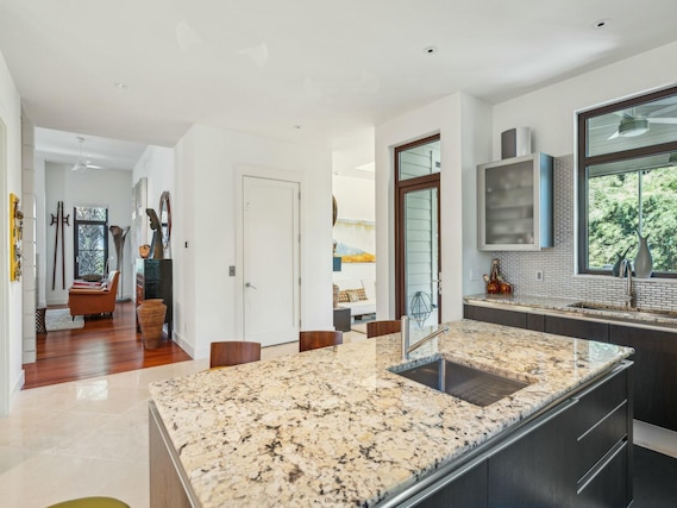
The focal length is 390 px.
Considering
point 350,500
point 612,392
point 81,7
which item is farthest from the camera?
point 81,7

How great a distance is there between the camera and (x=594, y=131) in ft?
11.1

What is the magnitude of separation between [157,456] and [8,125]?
3393 mm

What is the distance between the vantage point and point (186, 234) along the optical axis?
4909 millimetres

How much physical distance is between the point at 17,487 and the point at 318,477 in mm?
2371

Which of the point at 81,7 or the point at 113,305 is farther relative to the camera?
the point at 113,305

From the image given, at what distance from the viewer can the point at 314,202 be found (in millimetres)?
5482

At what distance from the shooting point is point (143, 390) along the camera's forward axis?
3.60 meters

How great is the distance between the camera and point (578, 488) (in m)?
1.45

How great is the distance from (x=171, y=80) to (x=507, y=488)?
3728 mm

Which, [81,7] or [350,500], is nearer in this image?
[350,500]

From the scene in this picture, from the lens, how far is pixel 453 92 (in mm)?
3709

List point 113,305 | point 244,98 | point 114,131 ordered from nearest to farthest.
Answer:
point 244,98, point 114,131, point 113,305

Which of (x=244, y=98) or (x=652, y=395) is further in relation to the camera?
(x=244, y=98)

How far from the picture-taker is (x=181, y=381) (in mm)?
1468

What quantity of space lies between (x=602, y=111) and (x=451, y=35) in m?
1.58

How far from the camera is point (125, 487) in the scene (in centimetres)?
217

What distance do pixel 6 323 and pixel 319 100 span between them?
3.30 m

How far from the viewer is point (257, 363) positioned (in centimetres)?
169

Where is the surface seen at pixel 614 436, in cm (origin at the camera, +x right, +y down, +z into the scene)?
(120, 80, 169)

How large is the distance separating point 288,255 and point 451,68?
9.90 feet

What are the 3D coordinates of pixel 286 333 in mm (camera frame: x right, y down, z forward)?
(-717, 1085, 5244)

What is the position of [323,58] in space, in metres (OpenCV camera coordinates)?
(-0.12, -1.55, 3.06)
